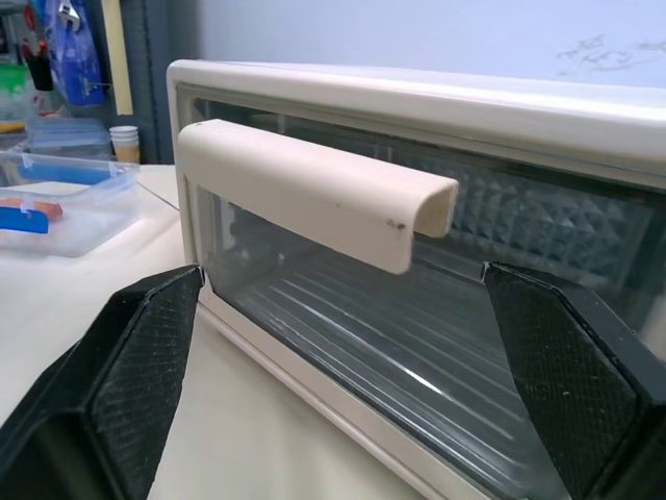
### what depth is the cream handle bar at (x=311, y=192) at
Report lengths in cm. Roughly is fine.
14 centimetres

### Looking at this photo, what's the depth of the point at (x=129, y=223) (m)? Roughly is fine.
0.51 metres

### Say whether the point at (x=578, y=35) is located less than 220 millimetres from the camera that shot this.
nope

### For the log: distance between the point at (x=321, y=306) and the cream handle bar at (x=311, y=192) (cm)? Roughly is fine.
17 centimetres

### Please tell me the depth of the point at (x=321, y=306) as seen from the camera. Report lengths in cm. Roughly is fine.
30 centimetres

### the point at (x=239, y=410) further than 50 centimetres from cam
nope

